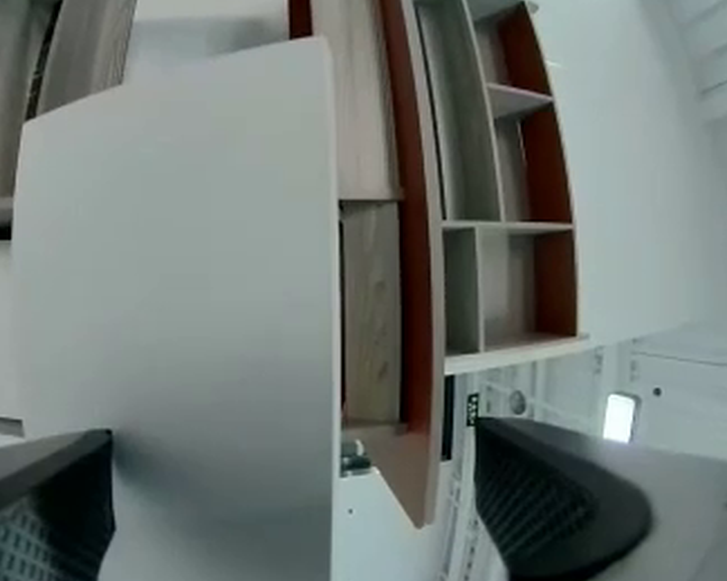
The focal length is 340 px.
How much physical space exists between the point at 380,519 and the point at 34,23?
13.640ft

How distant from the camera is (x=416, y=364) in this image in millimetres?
280

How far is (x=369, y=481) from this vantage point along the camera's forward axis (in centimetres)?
318.8

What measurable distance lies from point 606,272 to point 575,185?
0.889 feet

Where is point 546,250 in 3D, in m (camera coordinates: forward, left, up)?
(0.800, -0.445, 0.092)

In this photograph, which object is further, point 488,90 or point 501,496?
point 488,90

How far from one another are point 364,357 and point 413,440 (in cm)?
8.3

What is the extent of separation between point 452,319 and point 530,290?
26.4 centimetres

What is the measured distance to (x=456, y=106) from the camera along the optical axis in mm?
745

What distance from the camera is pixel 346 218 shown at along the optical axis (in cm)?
30.1

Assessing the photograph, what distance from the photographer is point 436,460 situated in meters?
0.26

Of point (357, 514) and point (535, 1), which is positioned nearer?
point (535, 1)

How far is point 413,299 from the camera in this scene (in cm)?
28.1

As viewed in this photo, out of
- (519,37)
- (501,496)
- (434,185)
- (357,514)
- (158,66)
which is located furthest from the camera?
(357,514)

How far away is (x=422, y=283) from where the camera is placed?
10.59 inches

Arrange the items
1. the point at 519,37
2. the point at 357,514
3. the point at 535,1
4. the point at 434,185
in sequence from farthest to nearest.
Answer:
the point at 357,514
the point at 535,1
the point at 519,37
the point at 434,185

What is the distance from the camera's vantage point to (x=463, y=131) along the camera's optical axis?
739 mm

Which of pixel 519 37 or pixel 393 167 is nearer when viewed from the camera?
pixel 393 167

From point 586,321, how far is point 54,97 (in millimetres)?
1267

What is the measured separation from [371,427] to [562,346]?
0.61 meters

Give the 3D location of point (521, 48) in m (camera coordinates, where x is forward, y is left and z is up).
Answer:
(0.766, -0.447, 0.625)

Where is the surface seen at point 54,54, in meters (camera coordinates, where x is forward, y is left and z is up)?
(0.275, 0.401, 0.323)

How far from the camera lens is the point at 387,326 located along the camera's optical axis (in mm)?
299
